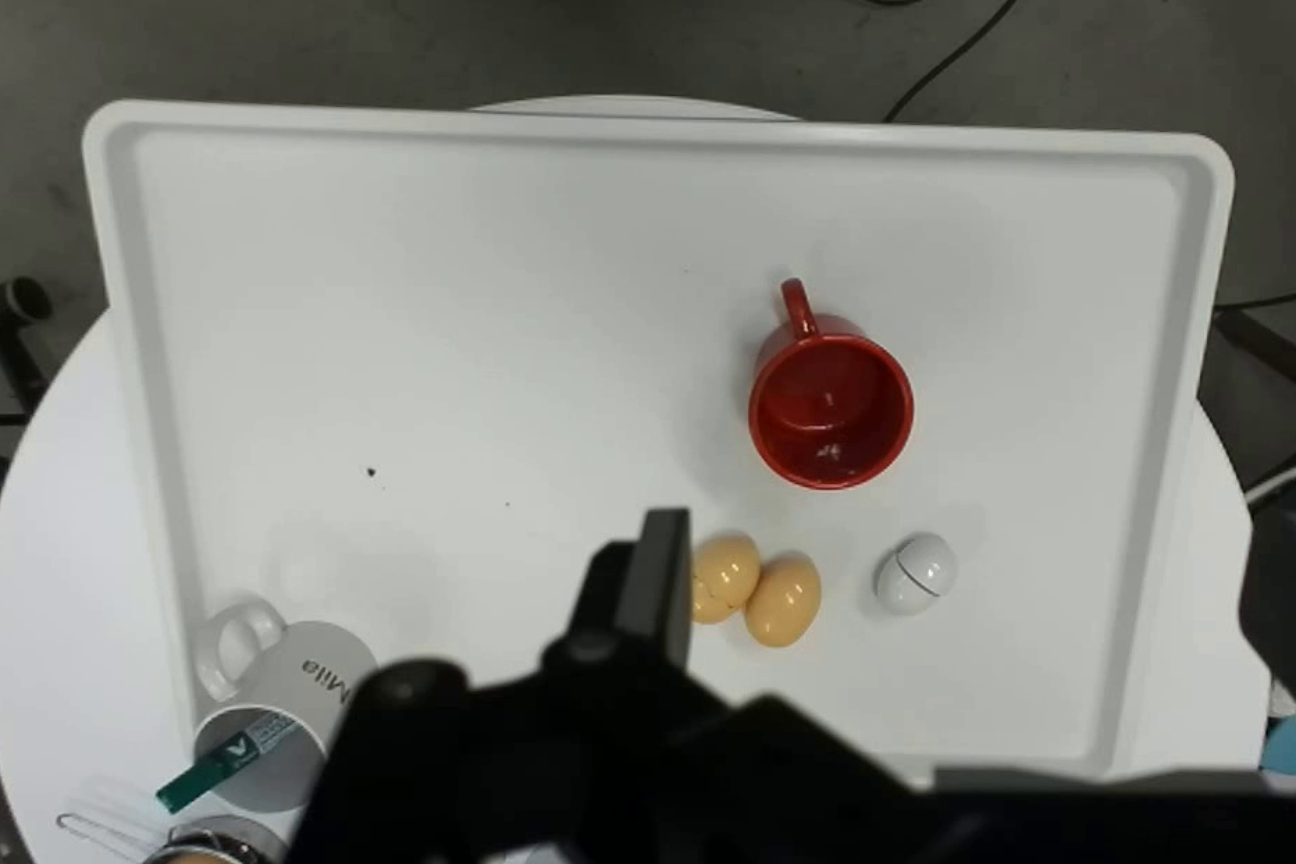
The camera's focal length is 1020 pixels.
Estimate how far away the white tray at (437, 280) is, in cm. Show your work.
Physical size ≈ 65.2 cm
Edge pixels: (131, 421), (1176, 456)
Apparent size = sqrt((1176 - 131)^2 + (456 - 421)^2) = 1046 px
Distance = focal length * physical size / apparent size = 1020 * 65.2 / 1046 = 63.6 cm
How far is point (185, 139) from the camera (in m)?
0.598
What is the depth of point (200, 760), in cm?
63.6
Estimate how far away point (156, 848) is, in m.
0.772
